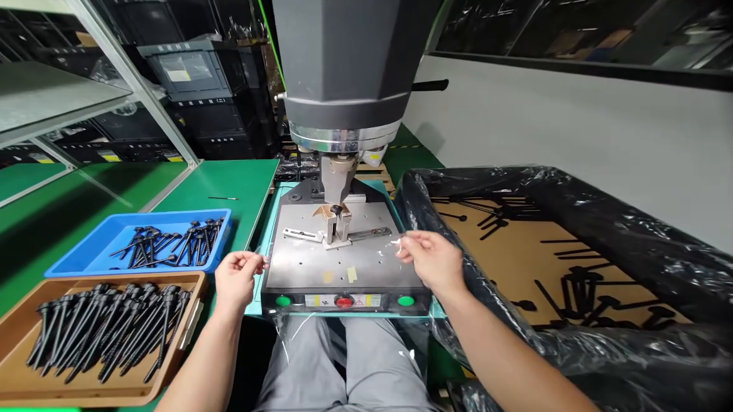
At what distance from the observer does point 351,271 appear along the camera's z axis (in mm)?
485

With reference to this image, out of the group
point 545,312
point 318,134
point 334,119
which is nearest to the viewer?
point 334,119

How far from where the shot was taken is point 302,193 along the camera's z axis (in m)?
0.71

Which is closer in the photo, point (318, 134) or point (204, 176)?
point (318, 134)

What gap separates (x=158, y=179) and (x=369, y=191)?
1269 millimetres

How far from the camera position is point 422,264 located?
349 mm

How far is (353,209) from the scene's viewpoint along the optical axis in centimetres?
67.8

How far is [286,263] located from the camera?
18.38 inches

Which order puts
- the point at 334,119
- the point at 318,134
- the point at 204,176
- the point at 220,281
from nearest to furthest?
1. the point at 334,119
2. the point at 318,134
3. the point at 220,281
4. the point at 204,176

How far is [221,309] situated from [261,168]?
75.4 centimetres

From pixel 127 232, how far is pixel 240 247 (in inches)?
14.78

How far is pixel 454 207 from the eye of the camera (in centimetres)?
83.2

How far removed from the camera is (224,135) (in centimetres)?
111.6

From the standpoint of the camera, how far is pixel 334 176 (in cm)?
32.6

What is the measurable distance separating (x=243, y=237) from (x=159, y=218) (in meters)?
0.31

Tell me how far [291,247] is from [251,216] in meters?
0.21

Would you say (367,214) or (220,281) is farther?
(367,214)

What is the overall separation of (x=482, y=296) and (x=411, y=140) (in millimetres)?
2843

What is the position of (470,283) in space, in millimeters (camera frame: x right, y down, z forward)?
(191, 199, 447)

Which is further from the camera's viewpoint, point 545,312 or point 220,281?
point 545,312

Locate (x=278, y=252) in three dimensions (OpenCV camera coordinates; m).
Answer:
(-0.235, 0.170, 0.487)

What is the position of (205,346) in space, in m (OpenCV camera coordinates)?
(-0.230, 0.276, 0.226)

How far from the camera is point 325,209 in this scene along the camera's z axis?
17.10 inches
